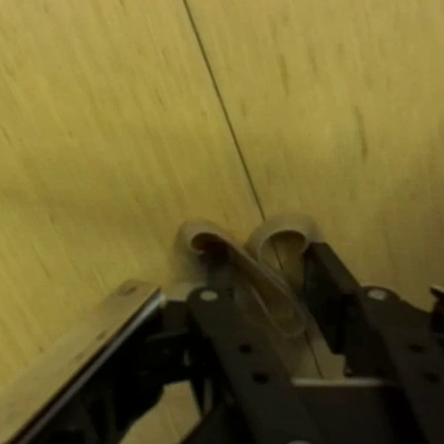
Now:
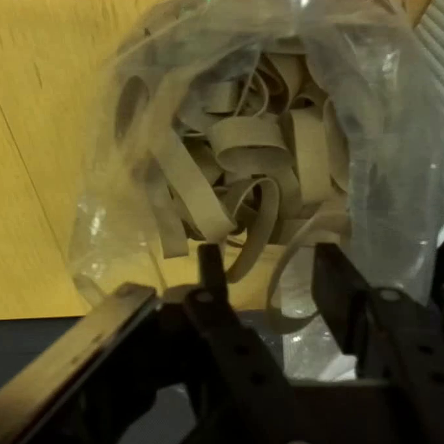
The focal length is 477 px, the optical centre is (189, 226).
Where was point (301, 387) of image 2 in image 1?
on the gripper
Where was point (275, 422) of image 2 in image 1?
on the gripper
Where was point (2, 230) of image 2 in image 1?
out of view
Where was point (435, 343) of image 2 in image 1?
on the gripper
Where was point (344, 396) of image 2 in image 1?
on the gripper
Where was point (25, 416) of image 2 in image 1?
on the gripper
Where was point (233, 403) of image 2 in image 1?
on the gripper
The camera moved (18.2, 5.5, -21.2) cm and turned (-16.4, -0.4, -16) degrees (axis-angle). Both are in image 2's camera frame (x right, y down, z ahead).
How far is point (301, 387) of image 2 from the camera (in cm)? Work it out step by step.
Same point in image 1: it moves with the camera, so can't triangulate
Depth by eye ≈ 9.8 cm
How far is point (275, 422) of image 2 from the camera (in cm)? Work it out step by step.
Same point in image 1: it moves with the camera, so can't triangulate
Depth by eye ≈ 7.7 cm
